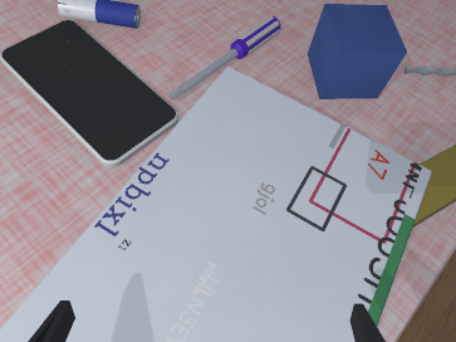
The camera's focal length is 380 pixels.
Give the along-axis distance from the fingertip plane to the block near (450, 180). Report lengths in inches.
5.9 inches
How much reach is still needed along the approach axis to get level with the cube near (354, 50)? Report lengths in inches.
8.8 inches
Relative to my fingertips, how far to the side is the cube near (354, 50)? Report lengths in inches.
right by 3.8 inches
is the phone near (91, 92) on the gripper's right side
(yes/no)
no
From the jaws, how far left or right is the battery near (99, 10)? Report lengths in inches.
left by 4.8 inches
